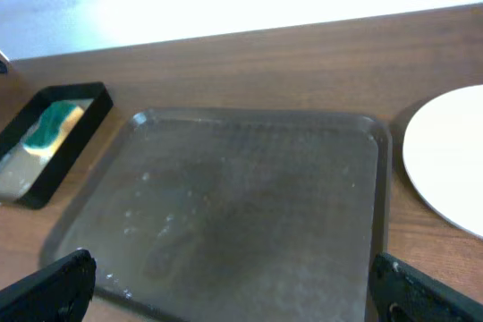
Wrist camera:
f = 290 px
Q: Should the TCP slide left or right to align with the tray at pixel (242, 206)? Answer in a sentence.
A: With the gripper as reference, the tray at pixel (242, 206) sits to the right.
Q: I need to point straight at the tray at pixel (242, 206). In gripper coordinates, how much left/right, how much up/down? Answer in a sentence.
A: The sideways and vertical offset from the gripper's axis to the tray at pixel (242, 206) is 1.3 centimetres right and 12.7 centimetres down.
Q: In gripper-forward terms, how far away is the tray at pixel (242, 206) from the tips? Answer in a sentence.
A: Along where the gripper points, the separation between its tips and the tray at pixel (242, 206) is 22.7 centimetres.
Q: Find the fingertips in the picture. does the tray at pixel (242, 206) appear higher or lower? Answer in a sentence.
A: In the picture, the tray at pixel (242, 206) appears higher than the fingertips.
